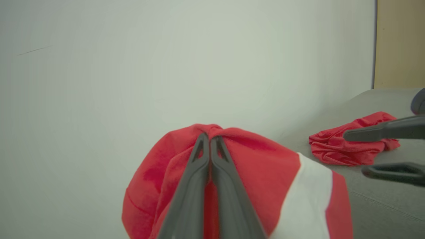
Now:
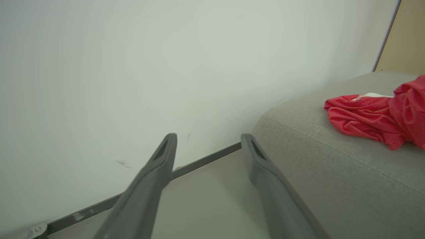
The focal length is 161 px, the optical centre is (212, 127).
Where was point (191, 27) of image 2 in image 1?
[196, 97]
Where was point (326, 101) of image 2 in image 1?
[309, 137]
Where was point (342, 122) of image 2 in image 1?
[321, 154]
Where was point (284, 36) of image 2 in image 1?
[272, 83]
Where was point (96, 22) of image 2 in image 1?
[133, 108]
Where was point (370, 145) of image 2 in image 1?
[346, 170]
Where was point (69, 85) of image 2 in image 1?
[116, 153]
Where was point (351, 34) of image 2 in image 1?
[335, 65]
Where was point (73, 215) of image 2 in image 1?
out of view
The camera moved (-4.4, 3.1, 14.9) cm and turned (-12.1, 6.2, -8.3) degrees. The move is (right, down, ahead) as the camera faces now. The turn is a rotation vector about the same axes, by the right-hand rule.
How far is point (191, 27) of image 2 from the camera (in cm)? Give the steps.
Match in image 1: (196, 97)
Lens distortion: small
With the camera's turn undone = (196, 97) rotated by (12.1, -6.2, 8.3) degrees = (184, 56)
Parallax in y = 56 − 27 = 29 px
Pixels from centre = 56 − 127 = -71 px
Depth = (focal length × move down − pixels from centre × move ahead) ÷ parallax = (161 × 3.1 − (-71) × 14.9) ÷ 29 = (499.1 − (-1057.9)) ÷ 29 = 1557 ÷ 29 = 53.7 cm
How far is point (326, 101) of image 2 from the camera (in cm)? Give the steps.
Match in image 1: (309, 137)
Lens distortion: small
With the camera's turn undone = (309, 137) rotated by (12.1, -6.2, 8.3) degrees = (287, 115)
Parallax in x = 287 − 326 = -39 px
Pixels from centre = 287 − 212 = 75 px
Depth = (focal length × move right − pixels from centre × move ahead) ÷ parallax = (161 × (-4.4) − 75 × 14.9) ÷ (-39) = (-708.4 − 1117.5) ÷ (-39) = -1825.9 ÷ (-39) = 46.8 cm
